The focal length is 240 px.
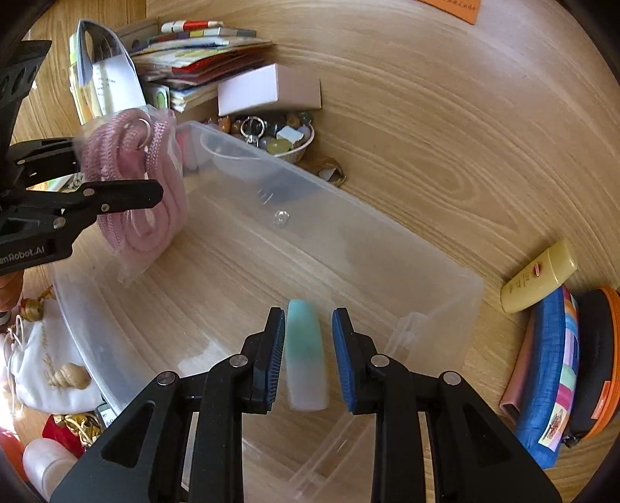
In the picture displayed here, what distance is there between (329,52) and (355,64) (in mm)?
28

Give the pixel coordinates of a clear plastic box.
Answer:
[349, 201]

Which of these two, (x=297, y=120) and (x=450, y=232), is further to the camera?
(x=450, y=232)

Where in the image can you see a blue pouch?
(550,368)

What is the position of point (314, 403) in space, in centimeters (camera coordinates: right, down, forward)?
(0.5, 8.5, 12.1)

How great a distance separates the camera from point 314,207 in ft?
0.50

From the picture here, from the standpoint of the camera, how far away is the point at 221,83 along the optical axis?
166 mm

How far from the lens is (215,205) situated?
0.706 feet

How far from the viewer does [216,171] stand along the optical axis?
211 mm

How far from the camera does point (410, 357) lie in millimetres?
142

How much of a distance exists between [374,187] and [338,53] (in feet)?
0.48

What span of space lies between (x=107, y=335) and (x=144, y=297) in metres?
0.05

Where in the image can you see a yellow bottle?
[539, 275]

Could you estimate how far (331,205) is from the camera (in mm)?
140

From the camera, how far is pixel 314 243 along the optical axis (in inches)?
7.11

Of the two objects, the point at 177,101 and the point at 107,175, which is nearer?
the point at 107,175

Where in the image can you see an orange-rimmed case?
(597,360)

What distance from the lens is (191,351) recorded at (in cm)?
14.3

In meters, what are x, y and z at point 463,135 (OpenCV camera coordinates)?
(0.136, -0.106, 0.153)

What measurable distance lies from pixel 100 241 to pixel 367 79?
0.30 metres
